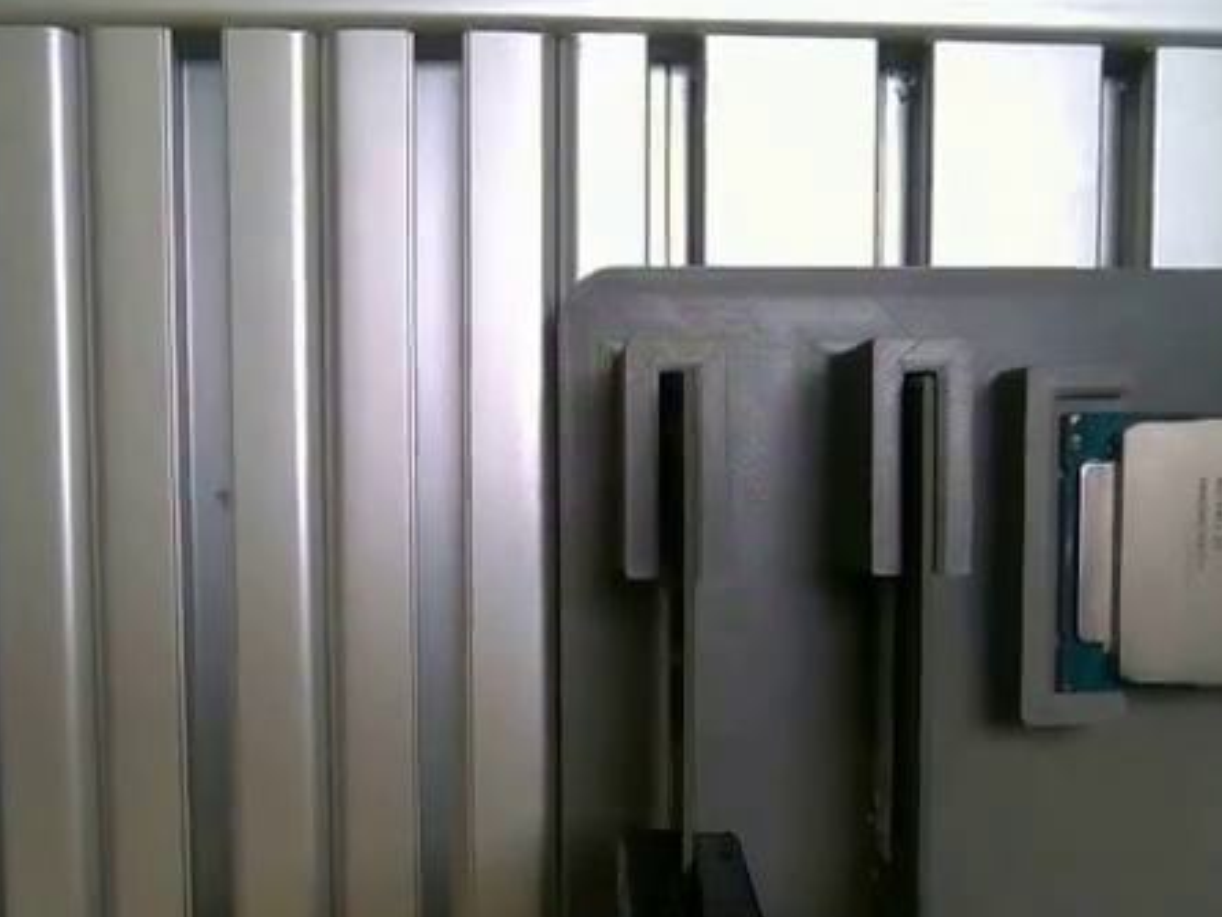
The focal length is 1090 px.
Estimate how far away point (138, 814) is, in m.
0.187
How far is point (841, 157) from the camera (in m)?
0.185
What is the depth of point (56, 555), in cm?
18.4
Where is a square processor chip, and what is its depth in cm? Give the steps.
Position in the image: (1217, 536)
Opposite edges: (1219, 418), (1219, 685)
Size in pixels = 685 - 418 = 267 px
Actual size ≈ 4.2 cm
Distance = focal length · actual size / size in pixels = 1090 · 4.2 / 267 = 17.1 cm
